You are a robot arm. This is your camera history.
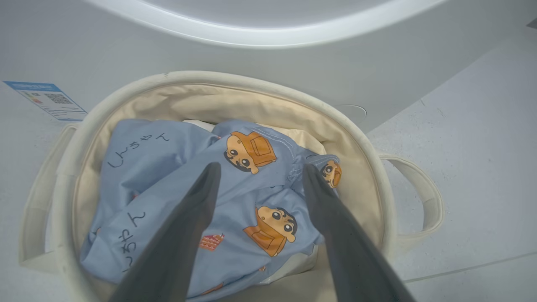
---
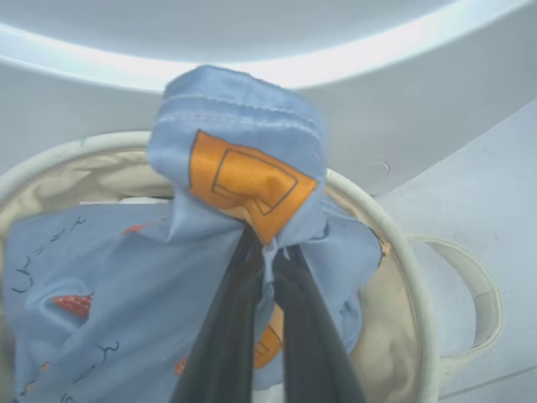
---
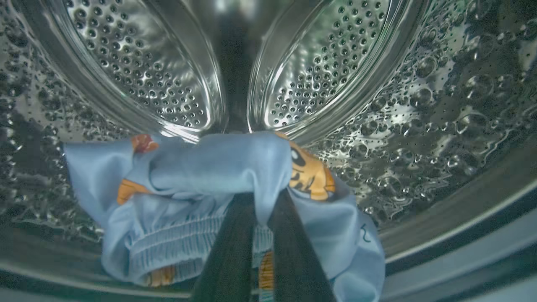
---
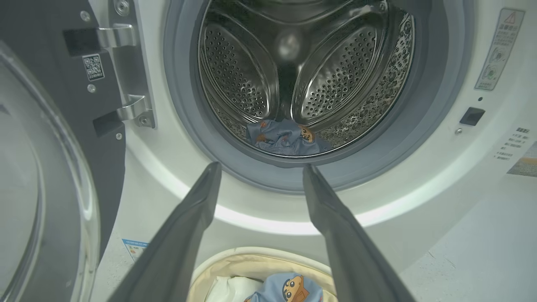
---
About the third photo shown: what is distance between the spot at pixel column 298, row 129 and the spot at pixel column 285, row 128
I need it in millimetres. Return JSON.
{"answer_mm": 24}

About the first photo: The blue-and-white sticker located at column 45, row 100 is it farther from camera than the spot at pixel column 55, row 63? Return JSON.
{"answer": true}

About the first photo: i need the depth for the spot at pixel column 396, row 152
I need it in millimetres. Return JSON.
{"answer_mm": 505}

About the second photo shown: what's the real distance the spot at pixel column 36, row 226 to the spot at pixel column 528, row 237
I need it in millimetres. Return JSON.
{"answer_mm": 736}

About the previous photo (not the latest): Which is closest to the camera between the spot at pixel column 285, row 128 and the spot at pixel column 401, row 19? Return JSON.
{"answer": "spot at pixel column 401, row 19"}

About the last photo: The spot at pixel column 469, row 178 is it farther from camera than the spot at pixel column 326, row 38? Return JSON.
{"answer": false}

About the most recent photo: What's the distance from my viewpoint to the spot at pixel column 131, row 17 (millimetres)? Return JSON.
{"answer_mm": 195}

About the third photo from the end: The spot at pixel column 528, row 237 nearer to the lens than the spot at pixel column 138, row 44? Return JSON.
{"answer": false}

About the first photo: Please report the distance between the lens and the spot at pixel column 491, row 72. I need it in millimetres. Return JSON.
{"answer_mm": 731}

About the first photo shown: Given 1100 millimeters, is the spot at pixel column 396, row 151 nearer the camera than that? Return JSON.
{"answer": true}

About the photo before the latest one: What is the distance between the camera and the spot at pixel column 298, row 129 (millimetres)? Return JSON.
{"answer_mm": 359}

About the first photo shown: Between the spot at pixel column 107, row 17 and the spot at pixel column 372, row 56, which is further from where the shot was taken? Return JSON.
{"answer": "spot at pixel column 372, row 56"}

